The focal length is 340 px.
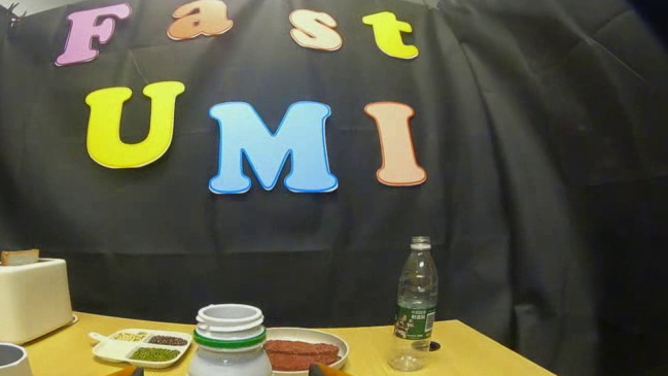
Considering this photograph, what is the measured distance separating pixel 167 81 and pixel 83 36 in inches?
17.43

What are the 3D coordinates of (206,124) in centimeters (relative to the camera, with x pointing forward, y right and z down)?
(84.3, -32.7, -20.4)

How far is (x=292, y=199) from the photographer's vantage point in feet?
2.80

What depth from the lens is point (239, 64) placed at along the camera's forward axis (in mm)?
904

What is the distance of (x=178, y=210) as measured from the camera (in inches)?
30.62

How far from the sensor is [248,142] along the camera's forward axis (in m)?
0.85

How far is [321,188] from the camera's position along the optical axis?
2.871 ft

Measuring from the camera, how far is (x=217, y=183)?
814 millimetres

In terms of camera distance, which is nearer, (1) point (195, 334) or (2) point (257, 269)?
(1) point (195, 334)

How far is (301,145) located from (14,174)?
869mm

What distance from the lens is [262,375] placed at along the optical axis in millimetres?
137

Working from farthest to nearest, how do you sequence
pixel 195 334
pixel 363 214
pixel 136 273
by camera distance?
pixel 363 214 → pixel 136 273 → pixel 195 334

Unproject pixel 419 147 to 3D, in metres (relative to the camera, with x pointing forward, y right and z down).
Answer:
(0.984, 0.258, -0.140)

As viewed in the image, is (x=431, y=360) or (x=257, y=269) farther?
(x=257, y=269)

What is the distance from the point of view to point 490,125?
1.05 metres

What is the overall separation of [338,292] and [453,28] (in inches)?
47.25

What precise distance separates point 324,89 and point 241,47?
0.938 feet

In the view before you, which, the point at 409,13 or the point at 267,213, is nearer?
the point at 267,213

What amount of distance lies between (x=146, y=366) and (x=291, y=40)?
1.03 m

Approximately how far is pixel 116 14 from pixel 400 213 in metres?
1.20

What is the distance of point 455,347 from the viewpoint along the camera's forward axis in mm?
544

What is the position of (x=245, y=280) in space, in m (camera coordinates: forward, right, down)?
(0.782, -0.214, 0.262)

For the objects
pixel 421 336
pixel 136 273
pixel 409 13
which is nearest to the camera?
pixel 421 336
